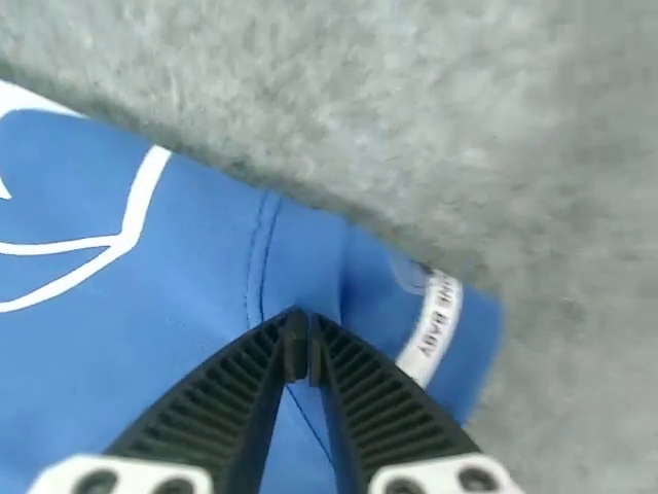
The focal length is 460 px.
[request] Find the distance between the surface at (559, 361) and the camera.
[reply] about 15.6 cm
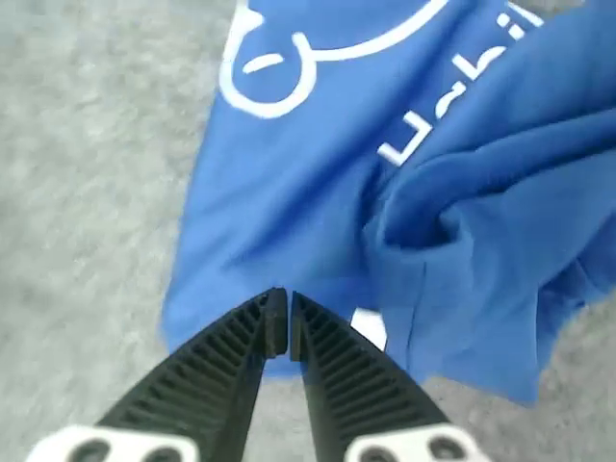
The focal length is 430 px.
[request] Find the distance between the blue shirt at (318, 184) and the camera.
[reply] about 15.2 cm
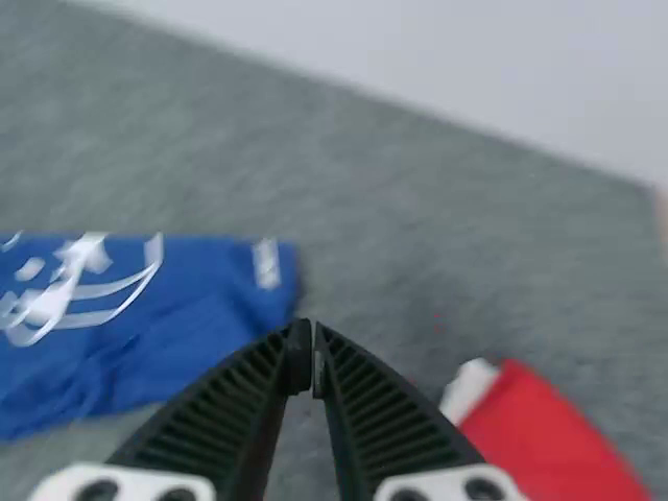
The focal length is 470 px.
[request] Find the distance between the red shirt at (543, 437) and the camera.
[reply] about 31.8 cm
